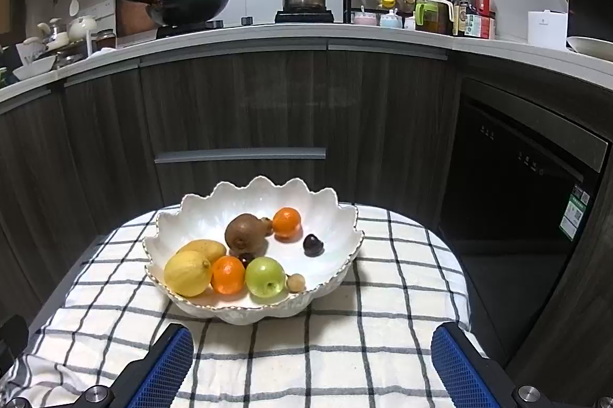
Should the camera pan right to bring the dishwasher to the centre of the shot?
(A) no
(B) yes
B
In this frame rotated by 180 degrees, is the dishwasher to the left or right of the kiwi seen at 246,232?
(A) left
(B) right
A
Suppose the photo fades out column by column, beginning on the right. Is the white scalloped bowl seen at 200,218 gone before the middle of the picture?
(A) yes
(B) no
B
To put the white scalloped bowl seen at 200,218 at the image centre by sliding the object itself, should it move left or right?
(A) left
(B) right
B
